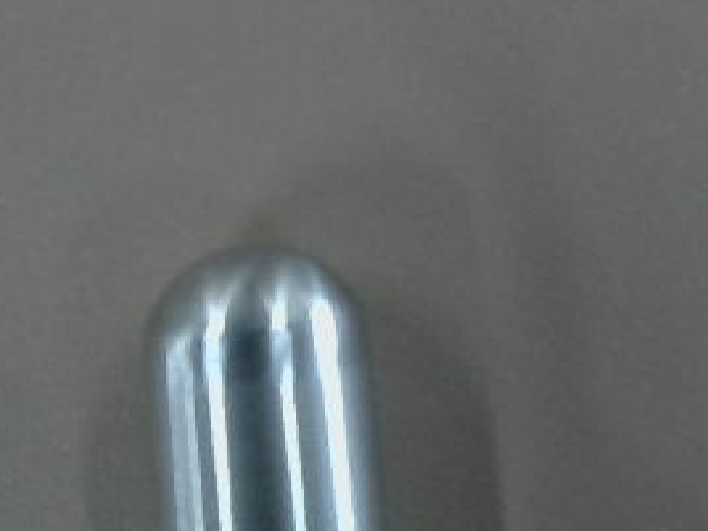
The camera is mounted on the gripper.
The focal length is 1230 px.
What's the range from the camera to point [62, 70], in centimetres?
14.8
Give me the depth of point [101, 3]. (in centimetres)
14.7
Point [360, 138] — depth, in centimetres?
14.8
